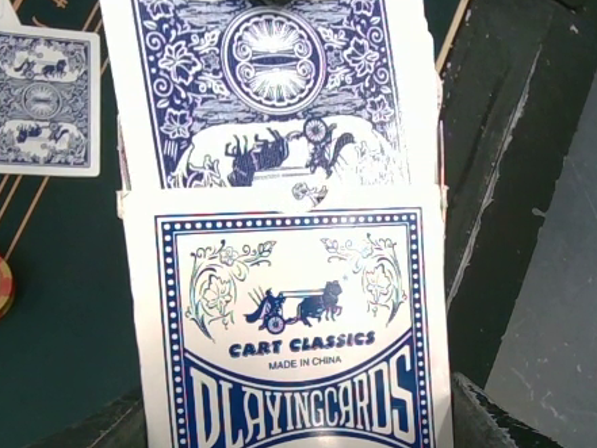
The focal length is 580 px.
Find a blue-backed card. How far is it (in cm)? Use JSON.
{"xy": [260, 77], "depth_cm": 11.5}
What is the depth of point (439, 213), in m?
0.124
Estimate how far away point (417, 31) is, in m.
0.123
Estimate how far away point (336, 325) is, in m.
0.117
